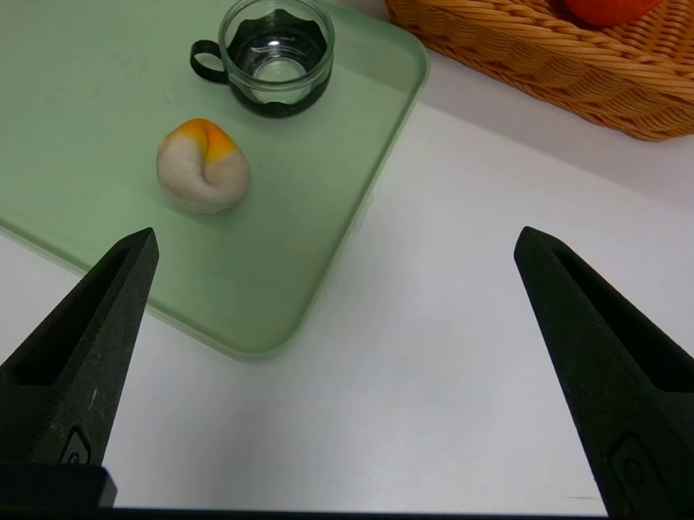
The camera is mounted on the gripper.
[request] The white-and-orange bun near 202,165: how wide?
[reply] 0.059 m.
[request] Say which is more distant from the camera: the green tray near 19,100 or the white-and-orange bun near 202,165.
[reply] The green tray.
